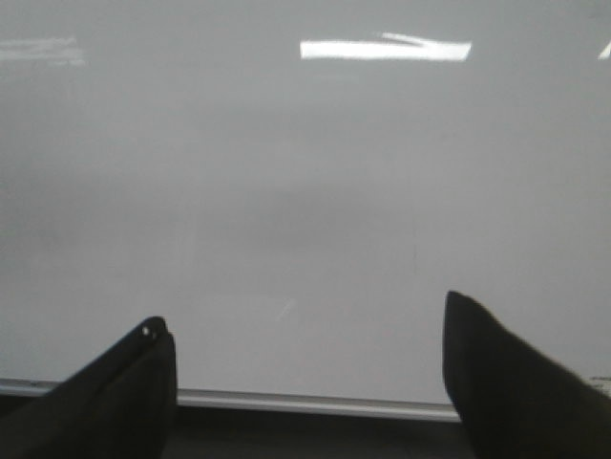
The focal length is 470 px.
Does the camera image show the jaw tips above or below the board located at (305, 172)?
Below.
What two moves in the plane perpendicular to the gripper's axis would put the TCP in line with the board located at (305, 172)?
0.002 m left, 0.028 m down.
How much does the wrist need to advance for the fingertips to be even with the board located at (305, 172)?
0.272 m.
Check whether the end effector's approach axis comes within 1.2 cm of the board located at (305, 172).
No.
